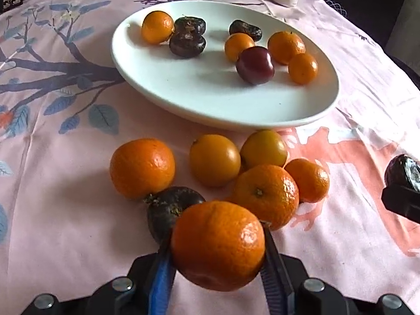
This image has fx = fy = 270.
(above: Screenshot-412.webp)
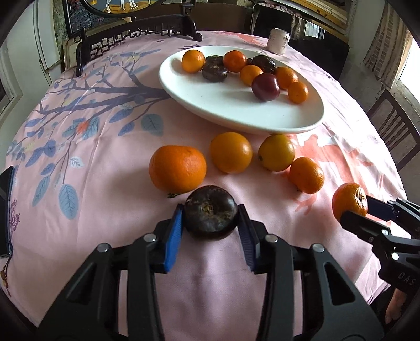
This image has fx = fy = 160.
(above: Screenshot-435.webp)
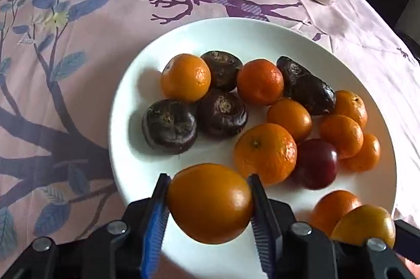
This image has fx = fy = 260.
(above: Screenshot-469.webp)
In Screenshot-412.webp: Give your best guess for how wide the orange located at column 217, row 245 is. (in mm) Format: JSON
{"answer_mm": 37}

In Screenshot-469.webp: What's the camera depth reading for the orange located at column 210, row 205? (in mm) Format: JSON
{"answer_mm": 93}

